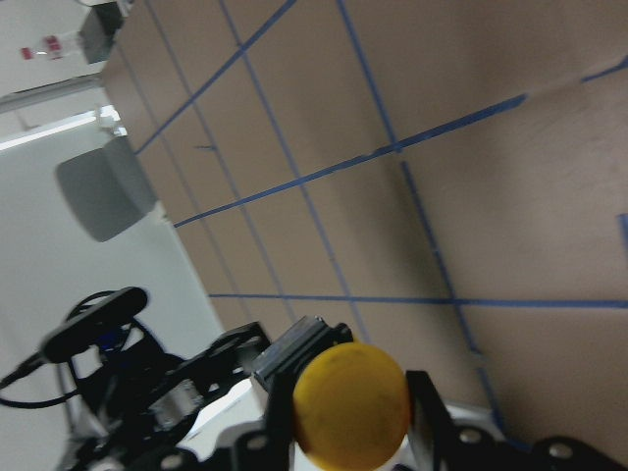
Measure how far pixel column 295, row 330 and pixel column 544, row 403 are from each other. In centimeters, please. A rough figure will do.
Around 43 cm.

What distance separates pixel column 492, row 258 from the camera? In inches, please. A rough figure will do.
Around 19 in.

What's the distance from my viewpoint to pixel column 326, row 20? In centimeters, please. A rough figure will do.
Around 52 cm.

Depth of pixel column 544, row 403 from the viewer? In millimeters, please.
Around 503 mm.

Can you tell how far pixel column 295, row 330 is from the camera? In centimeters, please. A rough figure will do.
Around 19 cm.

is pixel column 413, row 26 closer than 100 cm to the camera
Yes.

